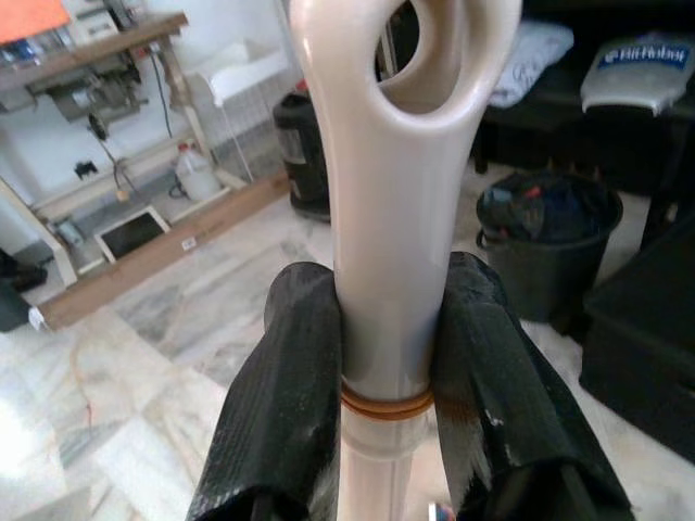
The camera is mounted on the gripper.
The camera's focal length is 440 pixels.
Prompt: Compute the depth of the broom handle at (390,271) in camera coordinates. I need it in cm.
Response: 7.3 cm

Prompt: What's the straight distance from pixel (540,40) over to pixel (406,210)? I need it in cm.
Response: 110.0 cm

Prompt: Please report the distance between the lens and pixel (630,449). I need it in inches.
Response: 31.9 in

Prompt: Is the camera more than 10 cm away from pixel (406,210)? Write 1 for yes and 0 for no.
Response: 0

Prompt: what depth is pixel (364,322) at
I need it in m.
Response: 0.081 m

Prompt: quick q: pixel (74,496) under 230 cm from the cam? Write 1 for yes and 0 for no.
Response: 1

